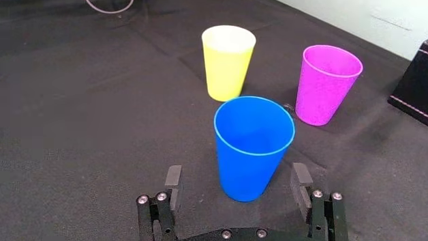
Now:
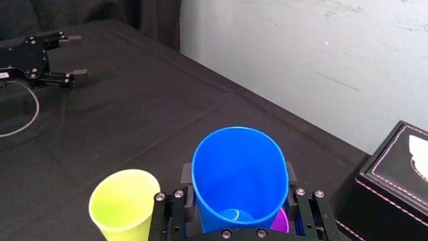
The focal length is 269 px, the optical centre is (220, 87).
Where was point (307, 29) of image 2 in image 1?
out of view
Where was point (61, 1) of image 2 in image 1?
out of view
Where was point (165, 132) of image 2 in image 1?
hidden
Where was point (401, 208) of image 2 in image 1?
out of view
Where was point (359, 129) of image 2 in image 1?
hidden
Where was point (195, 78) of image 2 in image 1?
[256, 1]
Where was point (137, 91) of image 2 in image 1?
[206, 5]
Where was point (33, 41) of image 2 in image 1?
out of view
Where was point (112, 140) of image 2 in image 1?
[191, 32]
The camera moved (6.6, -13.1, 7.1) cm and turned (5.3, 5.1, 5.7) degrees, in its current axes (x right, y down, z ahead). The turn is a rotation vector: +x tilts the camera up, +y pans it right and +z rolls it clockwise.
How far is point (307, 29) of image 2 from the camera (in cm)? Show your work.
Same point in image 1: out of view, so can't triangulate
Estimated depth ≈ 70.1 cm
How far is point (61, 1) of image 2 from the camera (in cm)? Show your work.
Same point in image 1: out of view, so can't triangulate
Estimated depth ≈ 79.4 cm
